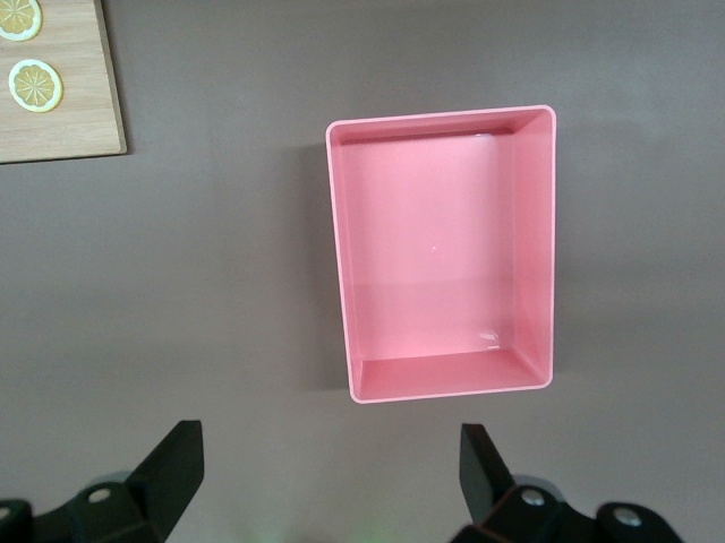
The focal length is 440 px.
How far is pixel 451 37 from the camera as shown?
525 millimetres

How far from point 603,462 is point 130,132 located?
2.641ft

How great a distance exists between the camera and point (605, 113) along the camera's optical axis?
546 millimetres

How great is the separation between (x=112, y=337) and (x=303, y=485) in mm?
348

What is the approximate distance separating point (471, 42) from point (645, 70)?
0.718ft

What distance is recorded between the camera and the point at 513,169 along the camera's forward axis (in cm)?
55.8

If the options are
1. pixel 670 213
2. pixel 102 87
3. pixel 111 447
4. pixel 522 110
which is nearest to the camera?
pixel 522 110

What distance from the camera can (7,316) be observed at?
1.933 ft

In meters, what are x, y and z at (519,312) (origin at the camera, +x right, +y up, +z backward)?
(0.206, -0.053, -0.585)

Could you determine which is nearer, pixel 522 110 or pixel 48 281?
pixel 522 110

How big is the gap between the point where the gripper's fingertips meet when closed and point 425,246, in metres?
0.436

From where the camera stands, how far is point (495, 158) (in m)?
0.556

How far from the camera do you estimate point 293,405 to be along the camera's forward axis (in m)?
0.626

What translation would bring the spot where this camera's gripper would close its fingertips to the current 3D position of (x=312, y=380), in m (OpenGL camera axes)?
(-0.064, -0.092, -0.454)

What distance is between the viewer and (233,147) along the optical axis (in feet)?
1.800

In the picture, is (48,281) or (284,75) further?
(48,281)

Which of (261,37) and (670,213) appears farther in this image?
(670,213)

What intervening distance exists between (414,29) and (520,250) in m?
0.301

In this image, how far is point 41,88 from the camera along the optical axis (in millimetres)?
514

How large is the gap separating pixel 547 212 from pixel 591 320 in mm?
216

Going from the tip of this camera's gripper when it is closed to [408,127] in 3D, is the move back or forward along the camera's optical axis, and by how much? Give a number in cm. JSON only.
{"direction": "forward", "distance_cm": 33.3}

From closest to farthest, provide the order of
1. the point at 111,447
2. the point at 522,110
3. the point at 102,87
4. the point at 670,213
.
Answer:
the point at 522,110 → the point at 102,87 → the point at 670,213 → the point at 111,447

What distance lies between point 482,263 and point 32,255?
595 millimetres

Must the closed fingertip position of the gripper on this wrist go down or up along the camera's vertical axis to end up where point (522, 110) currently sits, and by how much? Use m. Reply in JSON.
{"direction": "up", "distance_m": 0.229}

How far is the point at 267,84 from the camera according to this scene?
53.3 cm

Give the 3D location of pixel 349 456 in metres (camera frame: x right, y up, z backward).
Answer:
(-0.024, -0.271, -0.645)

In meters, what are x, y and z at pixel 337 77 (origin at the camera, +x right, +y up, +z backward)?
(-0.035, 0.239, -0.533)
